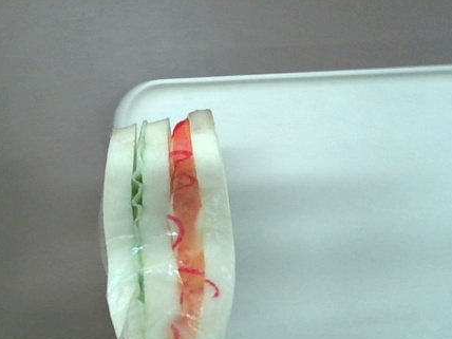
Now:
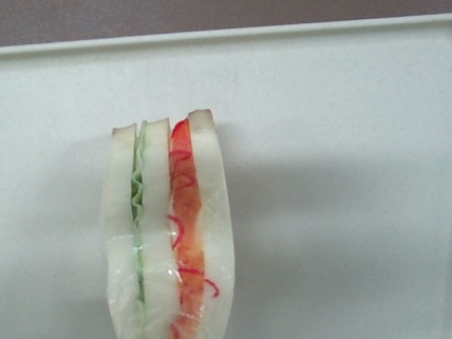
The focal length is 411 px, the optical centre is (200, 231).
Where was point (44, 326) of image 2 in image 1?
[261, 274]
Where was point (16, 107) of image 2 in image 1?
[271, 113]
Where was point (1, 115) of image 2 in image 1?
[260, 119]
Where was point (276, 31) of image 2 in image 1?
out of view
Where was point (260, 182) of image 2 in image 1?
[429, 173]
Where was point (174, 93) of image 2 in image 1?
[380, 108]
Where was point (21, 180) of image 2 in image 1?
[265, 165]
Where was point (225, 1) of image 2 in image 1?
[424, 46]
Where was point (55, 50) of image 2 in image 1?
[305, 75]
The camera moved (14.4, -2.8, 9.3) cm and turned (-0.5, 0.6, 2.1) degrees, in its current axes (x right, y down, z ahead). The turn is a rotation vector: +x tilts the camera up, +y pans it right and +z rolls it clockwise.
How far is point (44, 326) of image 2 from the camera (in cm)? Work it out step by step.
Same point in image 1: (261, 274)
Lens distortion: small
With the camera's turn undone = (261, 274) rotated by (0.5, -0.6, -2.1) degrees = (258, 268)
Shift in x = 258 - 44 = 214 px
Pixels from centre = 258 - 200 = 58 px
Depth = (focal length × move right - pixels from centre × move ahead) / shift = (411 × 14.4 - 58 × 9.3) / 214 = (5918.4 - 539.4) / 214 = 5379 / 214 = 25.1 cm
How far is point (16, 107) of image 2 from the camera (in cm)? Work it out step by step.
Same point in image 1: (271, 113)
Lens distortion: small
With the camera's turn undone = (271, 113) rotated by (0.5, -0.6, -2.1) degrees = (262, 107)
Shift in x = 262 - 16 = 246 px
Pixels from centre = 262 - 200 = 62 px
Depth = (focal length × move right - pixels from centre × move ahead) / shift = (411 × 14.4 - 62 × 9.3) / 246 = (5918.4 - 576.6) / 246 = 5341.8 / 246 = 21.7 cm
